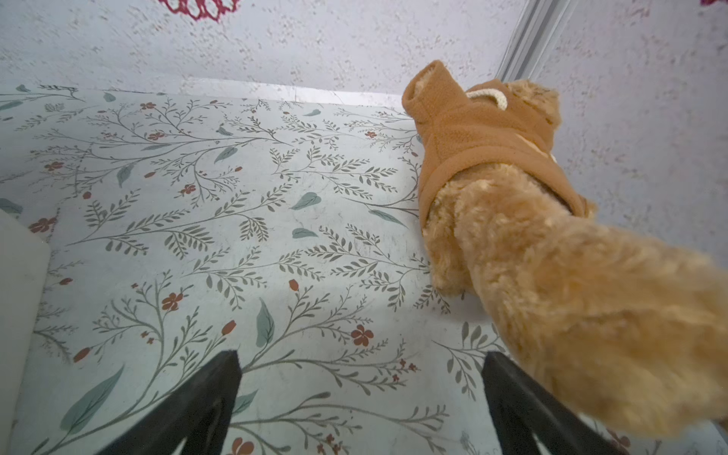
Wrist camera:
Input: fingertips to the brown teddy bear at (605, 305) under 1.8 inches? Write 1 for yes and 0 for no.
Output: 0
